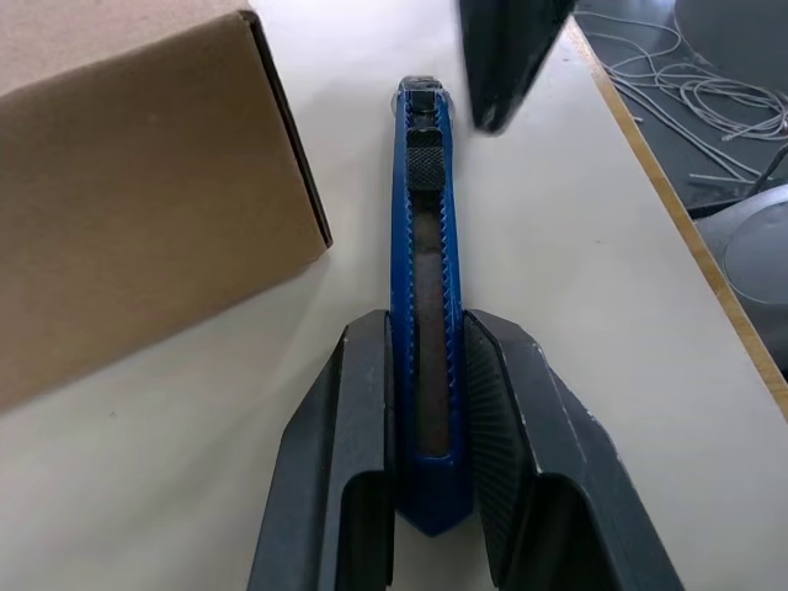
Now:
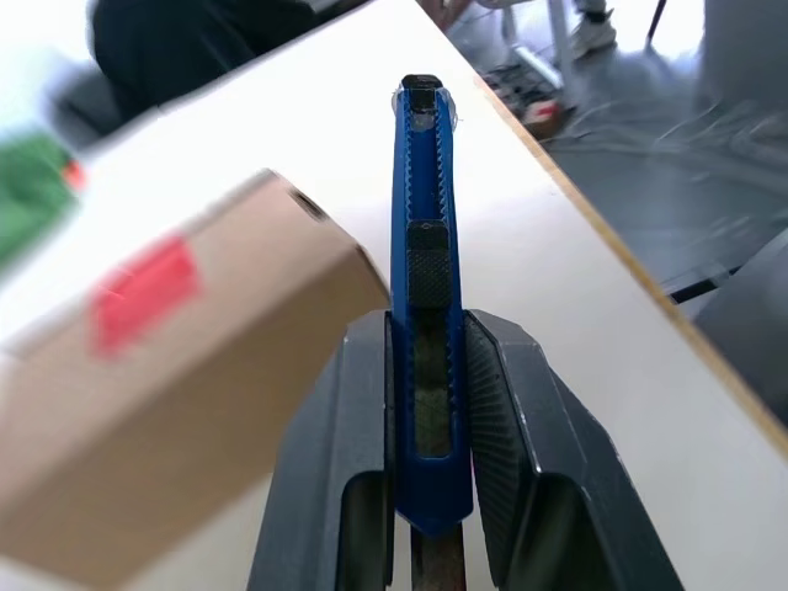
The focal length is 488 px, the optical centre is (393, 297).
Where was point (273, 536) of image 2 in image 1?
on the gripper
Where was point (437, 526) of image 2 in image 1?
on the gripper
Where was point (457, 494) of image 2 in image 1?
on the gripper
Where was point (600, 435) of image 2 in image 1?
on the gripper
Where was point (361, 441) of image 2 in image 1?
on the gripper
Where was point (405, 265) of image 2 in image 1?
on the gripper
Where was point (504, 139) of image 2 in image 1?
out of view
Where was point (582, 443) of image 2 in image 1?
on the gripper
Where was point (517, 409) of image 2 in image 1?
on the gripper
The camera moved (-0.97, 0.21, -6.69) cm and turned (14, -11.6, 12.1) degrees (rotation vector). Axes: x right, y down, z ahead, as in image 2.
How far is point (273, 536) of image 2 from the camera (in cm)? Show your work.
Match in image 1: it moves with the camera, so can't triangulate
Depth by eye ≈ 5.5 cm
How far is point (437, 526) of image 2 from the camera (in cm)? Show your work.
Match in image 1: it moves with the camera, so can't triangulate
Depth by eye ≈ 7.6 cm
